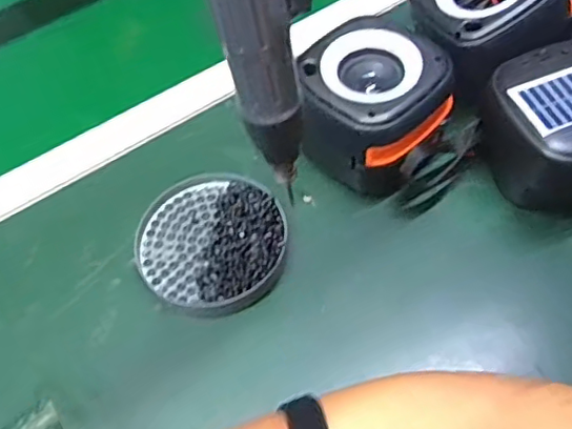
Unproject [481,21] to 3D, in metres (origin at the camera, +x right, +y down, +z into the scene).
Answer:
(0.147, -0.145, 0.461)

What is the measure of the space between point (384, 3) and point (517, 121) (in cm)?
26.5

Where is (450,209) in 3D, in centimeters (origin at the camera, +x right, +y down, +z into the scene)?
(13.1, -0.4, 48.7)

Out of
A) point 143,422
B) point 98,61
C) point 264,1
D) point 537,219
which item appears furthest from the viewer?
point 98,61

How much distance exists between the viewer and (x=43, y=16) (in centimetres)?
140.5

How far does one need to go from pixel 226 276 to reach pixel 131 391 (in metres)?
0.102

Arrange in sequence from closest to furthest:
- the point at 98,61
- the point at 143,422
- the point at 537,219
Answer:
the point at 143,422 < the point at 537,219 < the point at 98,61

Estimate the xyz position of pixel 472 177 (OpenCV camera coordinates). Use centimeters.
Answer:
(15.3, -3.1, 50.0)

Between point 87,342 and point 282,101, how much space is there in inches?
10.09

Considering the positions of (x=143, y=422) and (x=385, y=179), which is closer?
(x=143, y=422)

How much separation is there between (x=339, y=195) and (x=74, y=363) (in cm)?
23.6

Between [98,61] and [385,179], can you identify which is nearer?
[385,179]

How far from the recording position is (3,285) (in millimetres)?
480

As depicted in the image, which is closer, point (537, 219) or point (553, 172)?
point (553, 172)

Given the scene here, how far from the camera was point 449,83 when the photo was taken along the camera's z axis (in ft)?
1.540

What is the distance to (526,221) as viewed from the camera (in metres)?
0.473

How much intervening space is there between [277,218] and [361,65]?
0.136 m

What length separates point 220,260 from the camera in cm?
45.5

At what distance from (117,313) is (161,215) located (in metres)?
0.084

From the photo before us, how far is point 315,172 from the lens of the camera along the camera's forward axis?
507mm

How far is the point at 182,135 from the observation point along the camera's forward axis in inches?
21.58

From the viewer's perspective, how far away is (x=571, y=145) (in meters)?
0.415

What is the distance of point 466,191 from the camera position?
19.37 inches
